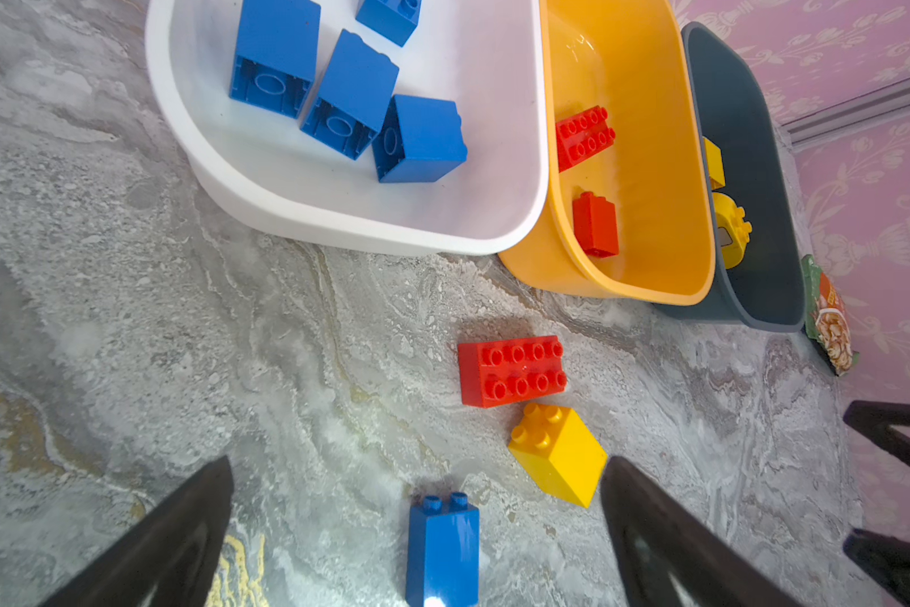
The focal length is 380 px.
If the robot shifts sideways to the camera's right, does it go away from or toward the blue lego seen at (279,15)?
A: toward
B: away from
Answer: B
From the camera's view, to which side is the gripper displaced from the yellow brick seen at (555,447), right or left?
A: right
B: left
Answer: B
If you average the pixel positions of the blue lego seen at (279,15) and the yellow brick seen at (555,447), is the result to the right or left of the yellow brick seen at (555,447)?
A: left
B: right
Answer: A
